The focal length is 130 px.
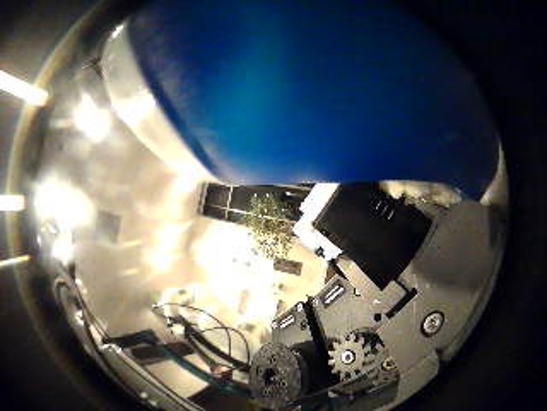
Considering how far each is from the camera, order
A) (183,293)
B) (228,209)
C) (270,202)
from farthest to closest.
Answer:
(228,209) → (270,202) → (183,293)

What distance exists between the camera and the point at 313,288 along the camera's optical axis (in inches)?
92.09

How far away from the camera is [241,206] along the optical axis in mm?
3326

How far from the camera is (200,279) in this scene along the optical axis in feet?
8.43

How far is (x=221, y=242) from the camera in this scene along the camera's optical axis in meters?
2.83

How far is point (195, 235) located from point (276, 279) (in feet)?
7.31

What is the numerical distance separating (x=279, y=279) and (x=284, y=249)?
83.9cm

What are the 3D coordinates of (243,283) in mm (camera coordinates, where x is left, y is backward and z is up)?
(666, -2498, -1751)

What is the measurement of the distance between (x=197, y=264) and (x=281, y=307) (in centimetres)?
218.9

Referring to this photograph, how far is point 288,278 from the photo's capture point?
2.46 metres

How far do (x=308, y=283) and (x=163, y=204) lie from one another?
358.8 cm

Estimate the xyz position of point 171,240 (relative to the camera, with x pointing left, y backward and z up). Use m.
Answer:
(2.455, -2.525, -0.910)

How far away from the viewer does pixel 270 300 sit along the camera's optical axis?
2352 millimetres

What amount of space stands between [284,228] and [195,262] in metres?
2.40

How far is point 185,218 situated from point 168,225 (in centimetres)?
55.1

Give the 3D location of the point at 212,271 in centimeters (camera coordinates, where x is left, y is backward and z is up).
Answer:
(141.9, -260.7, -158.8)

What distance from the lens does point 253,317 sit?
2.25 meters

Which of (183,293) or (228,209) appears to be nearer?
(183,293)

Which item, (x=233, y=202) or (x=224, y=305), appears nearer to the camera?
(x=224, y=305)

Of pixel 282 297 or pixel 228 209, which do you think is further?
pixel 228 209

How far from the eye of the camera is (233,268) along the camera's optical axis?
260.5cm

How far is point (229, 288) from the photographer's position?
247.0cm

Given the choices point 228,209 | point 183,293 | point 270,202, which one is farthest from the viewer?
point 228,209
